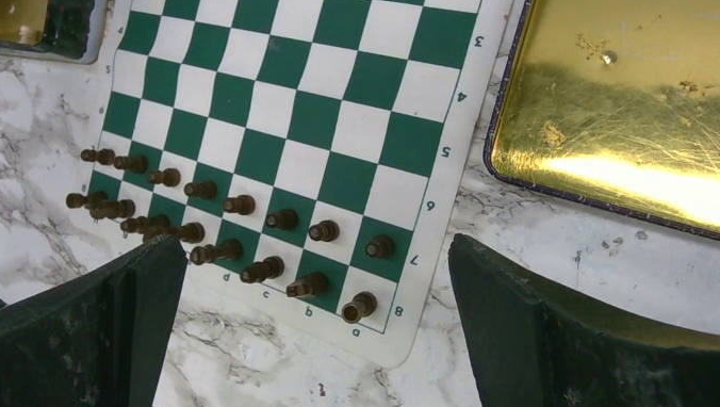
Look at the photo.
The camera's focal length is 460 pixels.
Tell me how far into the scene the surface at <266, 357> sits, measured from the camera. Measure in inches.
That's 13.9 inches.
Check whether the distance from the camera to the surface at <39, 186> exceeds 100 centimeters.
no
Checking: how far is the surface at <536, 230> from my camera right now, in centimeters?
It's roughly 29.2 centimeters from the lens.
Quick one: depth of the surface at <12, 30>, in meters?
Approximately 0.430 meters.
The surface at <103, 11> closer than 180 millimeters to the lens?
no
